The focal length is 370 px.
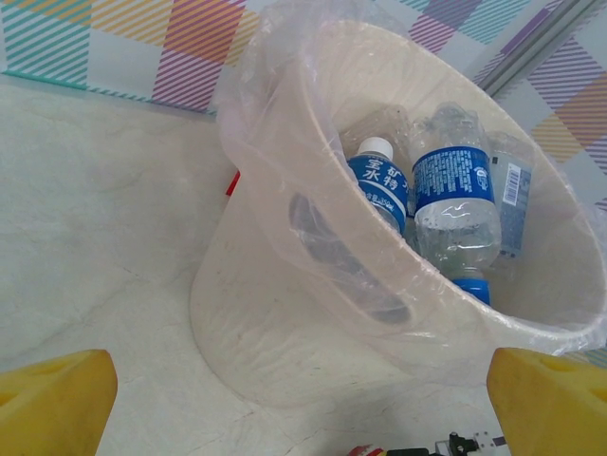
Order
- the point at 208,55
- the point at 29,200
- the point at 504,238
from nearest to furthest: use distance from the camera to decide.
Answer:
1. the point at 504,238
2. the point at 29,200
3. the point at 208,55

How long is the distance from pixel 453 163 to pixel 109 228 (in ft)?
1.181

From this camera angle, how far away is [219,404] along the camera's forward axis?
0.373 m

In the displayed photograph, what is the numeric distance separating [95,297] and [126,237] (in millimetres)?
78

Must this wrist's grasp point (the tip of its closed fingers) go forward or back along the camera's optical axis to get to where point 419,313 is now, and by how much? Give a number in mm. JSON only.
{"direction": "forward", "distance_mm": 84}

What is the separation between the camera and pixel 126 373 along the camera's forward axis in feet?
1.143

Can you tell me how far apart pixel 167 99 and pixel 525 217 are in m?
0.513

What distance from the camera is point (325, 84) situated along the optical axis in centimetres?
32.2

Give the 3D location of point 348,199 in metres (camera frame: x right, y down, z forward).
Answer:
(0.023, -0.013, 0.169)

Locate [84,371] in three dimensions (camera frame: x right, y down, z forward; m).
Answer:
(-0.046, 0.031, 0.080)

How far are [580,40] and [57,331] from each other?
0.863m

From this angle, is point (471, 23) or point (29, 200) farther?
point (471, 23)

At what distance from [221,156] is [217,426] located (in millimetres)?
366

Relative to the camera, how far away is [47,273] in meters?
0.362

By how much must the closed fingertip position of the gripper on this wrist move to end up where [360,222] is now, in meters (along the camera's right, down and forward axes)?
(0.028, -0.038, 0.076)

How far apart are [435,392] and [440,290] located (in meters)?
0.422

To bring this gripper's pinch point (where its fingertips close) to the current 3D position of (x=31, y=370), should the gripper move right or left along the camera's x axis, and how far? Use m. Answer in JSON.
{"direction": "left", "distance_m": 0.057}

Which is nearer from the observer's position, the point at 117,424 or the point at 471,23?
the point at 117,424

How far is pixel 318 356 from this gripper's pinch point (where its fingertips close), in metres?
0.172

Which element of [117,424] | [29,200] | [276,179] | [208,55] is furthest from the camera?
[208,55]

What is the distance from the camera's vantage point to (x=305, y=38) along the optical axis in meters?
0.205

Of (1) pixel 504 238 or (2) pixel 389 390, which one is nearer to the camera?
(1) pixel 504 238

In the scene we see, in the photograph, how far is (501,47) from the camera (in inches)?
26.68

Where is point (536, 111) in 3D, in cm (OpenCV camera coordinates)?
(44.2, -21.8, 68.3)

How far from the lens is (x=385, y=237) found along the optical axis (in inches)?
6.49

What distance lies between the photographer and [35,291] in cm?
34.8

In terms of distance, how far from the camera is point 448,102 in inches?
14.03
